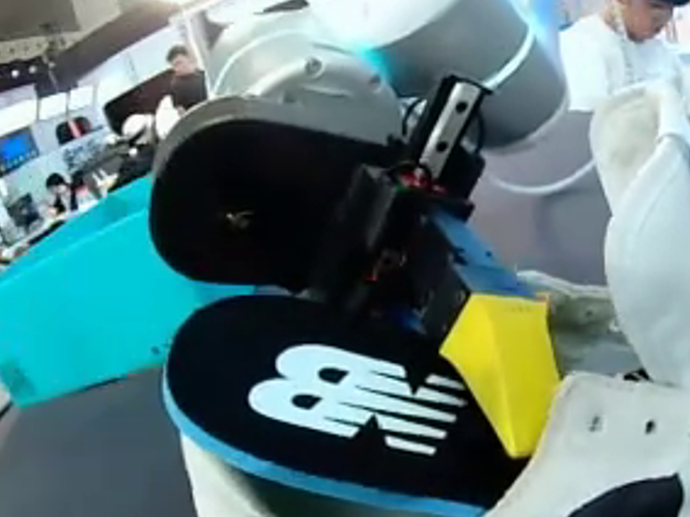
Input: Pixel (564,40) vs the insole seen at (332,398): is the first one farther from the camera? Return a boolean.
Output: true
Input: Tell me the distance between the camera and pixel (279,279). No need to be exact.
Output: approx. 19 cm
Input: Give me the depth of pixel (459,286). No need to be exact.
Output: approx. 13 cm
Input: What's the depth of pixel (386,186) in this frame? No need to be exact.
Output: approx. 17 cm
Input: What's the length of the vector from pixel (459,286) to the insole seen at (332,398)? No need to be exact.
Output: approx. 4 cm
Input: Is pixel (274,427) located more distant from the camera compared to pixel (176,208)? Return a boolean.
Output: false
